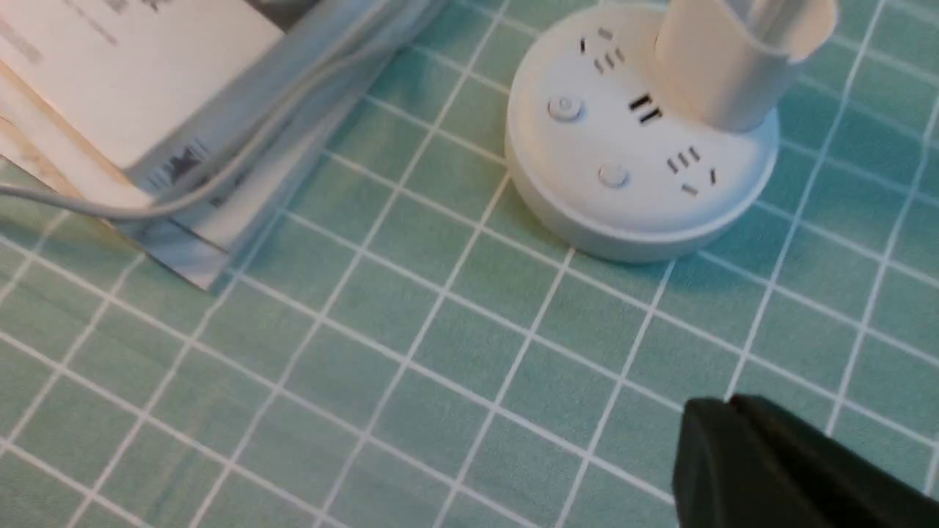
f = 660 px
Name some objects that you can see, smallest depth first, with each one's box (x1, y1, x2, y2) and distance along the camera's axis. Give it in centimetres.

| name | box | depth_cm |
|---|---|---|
| white book | [0, 0, 440, 252] | 31.7 |
| white round device | [505, 5, 779, 263] | 31.9 |
| white book | [0, 0, 319, 172] | 31.9 |

